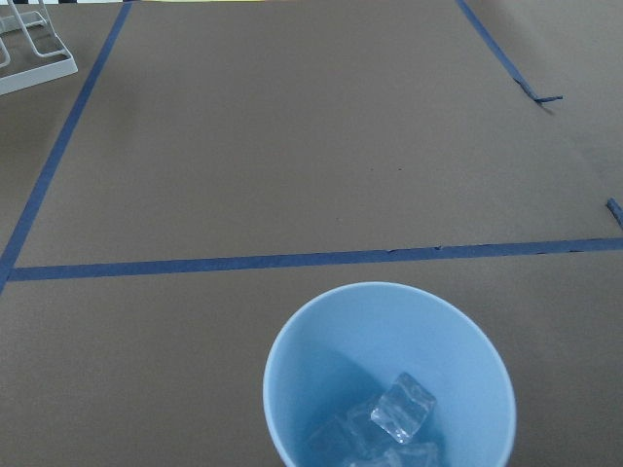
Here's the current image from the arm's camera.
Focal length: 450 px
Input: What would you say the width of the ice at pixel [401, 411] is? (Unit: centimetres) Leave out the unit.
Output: 2.5
